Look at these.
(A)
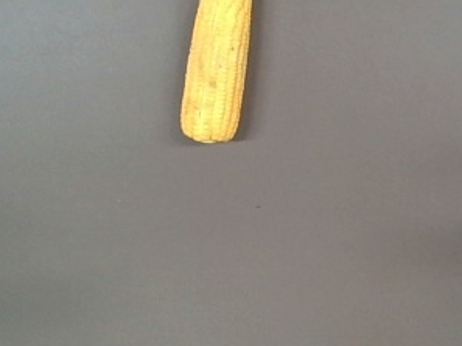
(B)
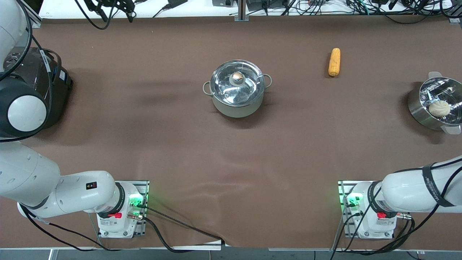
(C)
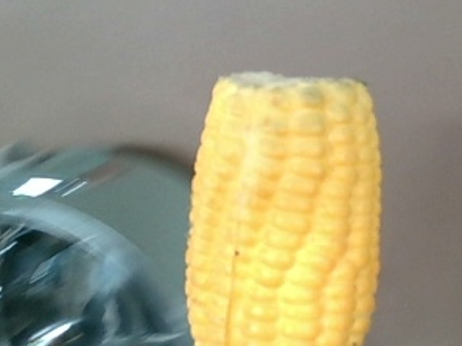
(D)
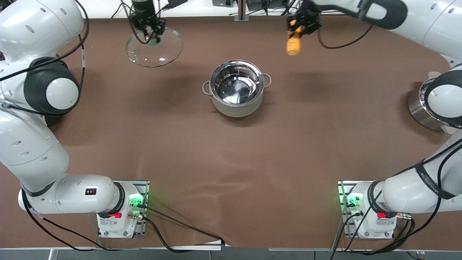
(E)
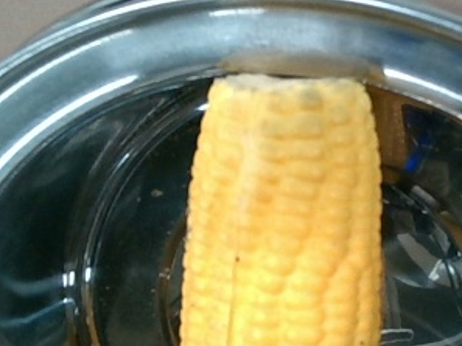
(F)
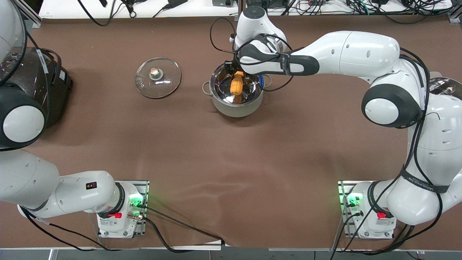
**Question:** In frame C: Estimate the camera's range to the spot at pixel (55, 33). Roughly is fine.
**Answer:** From where the picture was taken, the spot at pixel (55, 33) is about 479 millimeters away.

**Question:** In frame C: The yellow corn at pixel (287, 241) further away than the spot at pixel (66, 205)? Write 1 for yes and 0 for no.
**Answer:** 0

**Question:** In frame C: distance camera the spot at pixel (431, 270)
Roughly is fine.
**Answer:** From the lens, the spot at pixel (431, 270) is about 419 millimeters away.

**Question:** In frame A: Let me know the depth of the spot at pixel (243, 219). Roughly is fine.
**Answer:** The distance from the camera to the spot at pixel (243, 219) comes out to 589 millimeters.

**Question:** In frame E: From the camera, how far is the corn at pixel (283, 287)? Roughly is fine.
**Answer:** The range from the camera to the corn at pixel (283, 287) is 136 millimeters.

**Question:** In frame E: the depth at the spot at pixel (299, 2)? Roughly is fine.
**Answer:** From where the picture was taken, the spot at pixel (299, 2) is about 123 millimeters away.

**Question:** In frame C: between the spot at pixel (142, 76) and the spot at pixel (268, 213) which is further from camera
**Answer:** Measured from the camera, the farther of the spot at pixel (142, 76) and the spot at pixel (268, 213) is the spot at pixel (142, 76).

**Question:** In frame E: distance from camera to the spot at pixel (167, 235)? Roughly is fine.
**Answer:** The z-distance from the camera to the spot at pixel (167, 235) is 213 millimeters.

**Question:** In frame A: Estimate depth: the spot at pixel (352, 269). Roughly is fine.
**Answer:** The photo places the spot at pixel (352, 269) at a depth of 587 millimeters.

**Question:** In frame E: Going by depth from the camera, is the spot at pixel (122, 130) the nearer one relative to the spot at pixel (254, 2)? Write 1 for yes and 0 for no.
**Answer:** 0

